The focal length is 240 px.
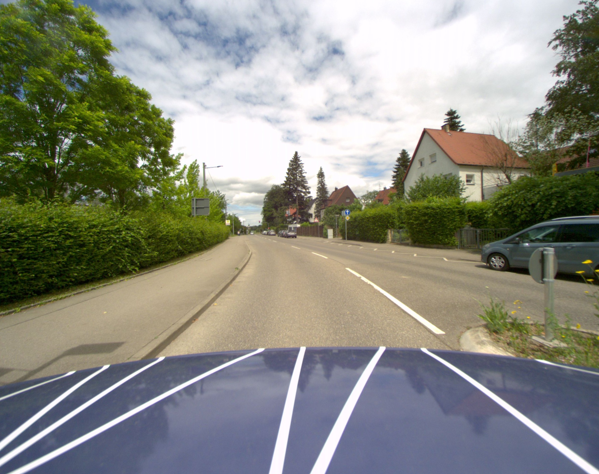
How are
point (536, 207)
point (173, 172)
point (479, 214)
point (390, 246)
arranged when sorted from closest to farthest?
point (536, 207) → point (479, 214) → point (173, 172) → point (390, 246)

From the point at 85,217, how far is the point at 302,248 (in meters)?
13.7

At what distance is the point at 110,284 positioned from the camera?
7.02m

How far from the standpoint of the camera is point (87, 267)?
638cm

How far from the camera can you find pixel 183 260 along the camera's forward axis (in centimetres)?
1221

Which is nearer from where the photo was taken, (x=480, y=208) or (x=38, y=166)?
(x=38, y=166)

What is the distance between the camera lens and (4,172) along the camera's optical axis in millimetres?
6293

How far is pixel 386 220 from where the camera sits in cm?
1990

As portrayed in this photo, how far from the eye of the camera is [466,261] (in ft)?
36.3

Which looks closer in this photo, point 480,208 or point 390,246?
point 480,208

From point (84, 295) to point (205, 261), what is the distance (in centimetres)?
605

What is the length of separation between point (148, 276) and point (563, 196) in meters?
15.4

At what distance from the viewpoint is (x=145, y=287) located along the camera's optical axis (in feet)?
22.2

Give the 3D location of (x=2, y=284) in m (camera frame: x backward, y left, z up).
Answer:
(-4.56, 5.55, -0.89)

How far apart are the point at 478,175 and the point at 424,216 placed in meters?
11.0

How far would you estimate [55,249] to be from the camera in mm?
5401

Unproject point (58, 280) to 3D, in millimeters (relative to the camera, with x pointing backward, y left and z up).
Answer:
(-5613, 5588, -999)

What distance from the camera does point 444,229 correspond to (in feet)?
46.7

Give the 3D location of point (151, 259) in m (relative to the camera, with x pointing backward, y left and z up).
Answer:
(-9.13, 5.64, -0.85)

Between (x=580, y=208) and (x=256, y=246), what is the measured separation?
66.8 feet

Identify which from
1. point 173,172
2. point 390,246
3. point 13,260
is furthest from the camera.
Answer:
point 390,246

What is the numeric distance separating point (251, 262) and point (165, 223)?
432 cm

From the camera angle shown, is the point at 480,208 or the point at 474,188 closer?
the point at 480,208
